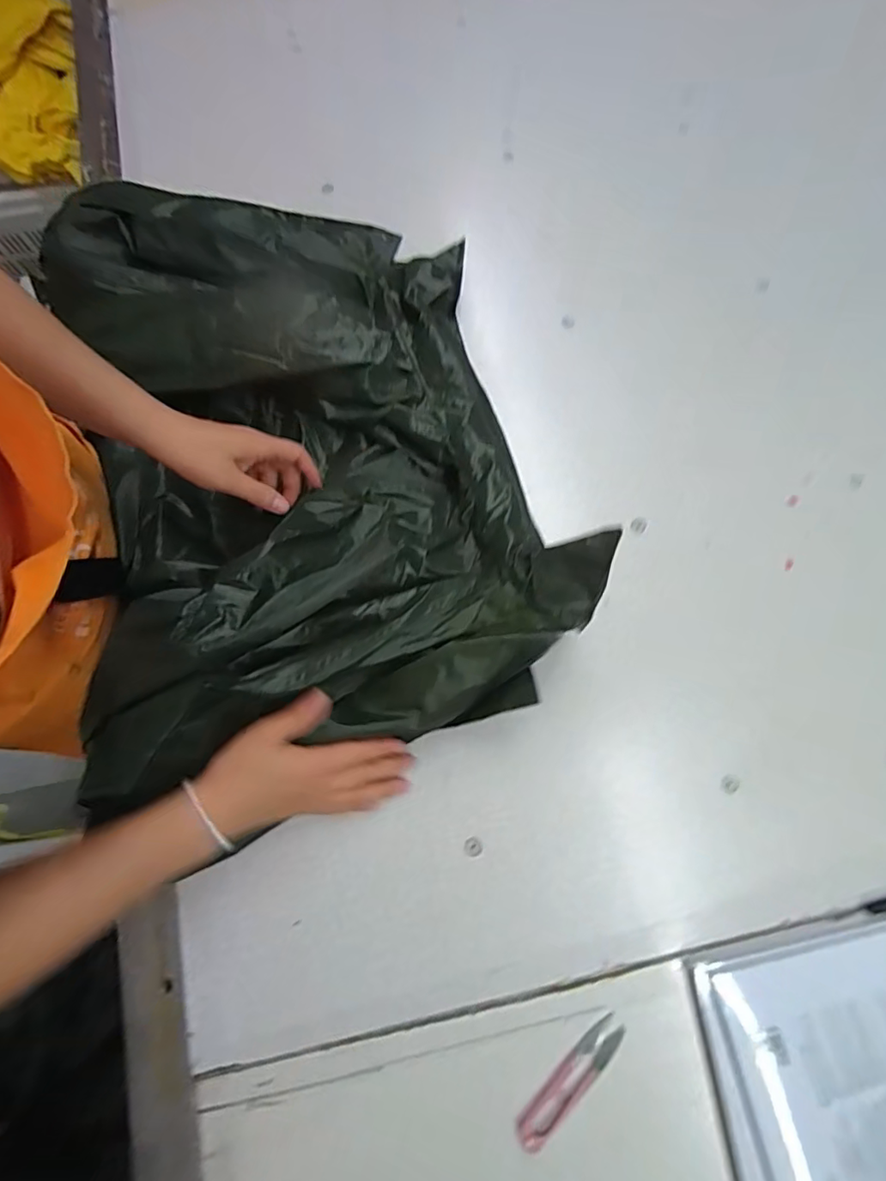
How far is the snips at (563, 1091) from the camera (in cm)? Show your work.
Edge pixels: (621, 1023), (522, 1147)
Physical span ≈ 11.7 cm
Span in the image = √((621 - 522)² + (1147 - 1023)²) = 159 px
Focal length ≈ 540 px
Distance = focal length · physical span / span in the image = 540 · 11.7 / 159 = 39.7 cm
